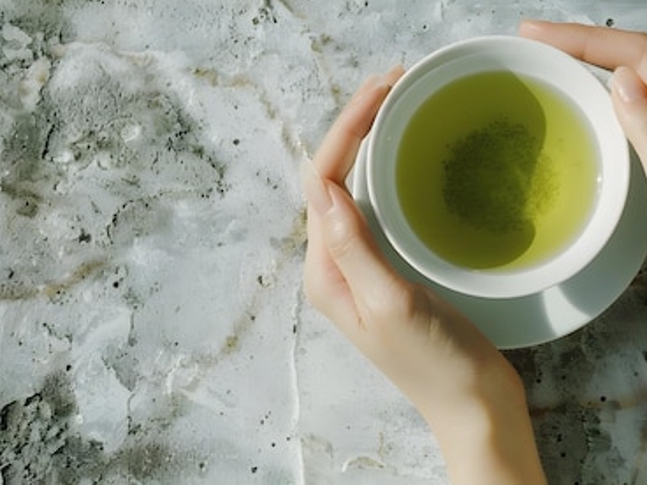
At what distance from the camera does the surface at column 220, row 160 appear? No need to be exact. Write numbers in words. Seventy-six centimetres.
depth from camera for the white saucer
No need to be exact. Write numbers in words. Sixty-nine centimetres.
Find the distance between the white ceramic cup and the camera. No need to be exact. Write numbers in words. Sixty-eight centimetres.
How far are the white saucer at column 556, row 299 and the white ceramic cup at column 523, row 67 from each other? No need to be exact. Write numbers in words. Ten centimetres.
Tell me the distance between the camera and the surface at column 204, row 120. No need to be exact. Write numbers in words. Seventy-six centimetres.
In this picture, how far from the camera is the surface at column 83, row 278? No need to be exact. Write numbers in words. Seventy-six centimetres.
